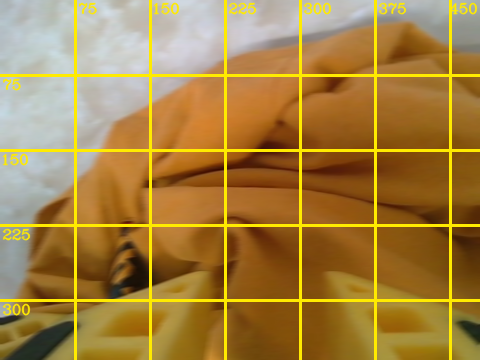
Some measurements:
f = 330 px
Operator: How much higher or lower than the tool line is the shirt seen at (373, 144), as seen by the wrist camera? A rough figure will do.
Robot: Up 2 cm.
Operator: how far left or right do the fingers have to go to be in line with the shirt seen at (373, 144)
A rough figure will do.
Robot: Right 5 cm.
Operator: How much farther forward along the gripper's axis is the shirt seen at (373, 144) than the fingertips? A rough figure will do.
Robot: 6 cm.
